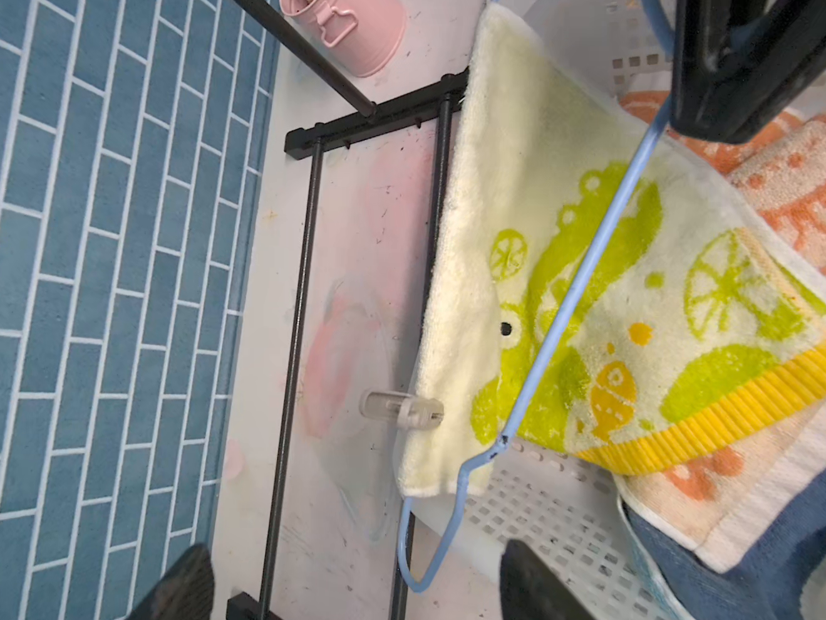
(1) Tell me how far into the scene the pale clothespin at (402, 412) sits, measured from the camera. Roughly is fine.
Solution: 0.24 m
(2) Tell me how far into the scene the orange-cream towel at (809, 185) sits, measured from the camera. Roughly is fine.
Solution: 0.20 m
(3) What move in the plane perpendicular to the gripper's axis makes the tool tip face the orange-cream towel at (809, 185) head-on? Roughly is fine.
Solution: right by 0.22 m, then up by 0.05 m
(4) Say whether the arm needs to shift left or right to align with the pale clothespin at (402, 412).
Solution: right
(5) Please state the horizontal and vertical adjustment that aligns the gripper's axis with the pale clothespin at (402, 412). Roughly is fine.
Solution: right by 0.03 m, then down by 0.07 m
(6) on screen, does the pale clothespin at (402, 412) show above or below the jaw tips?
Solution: above
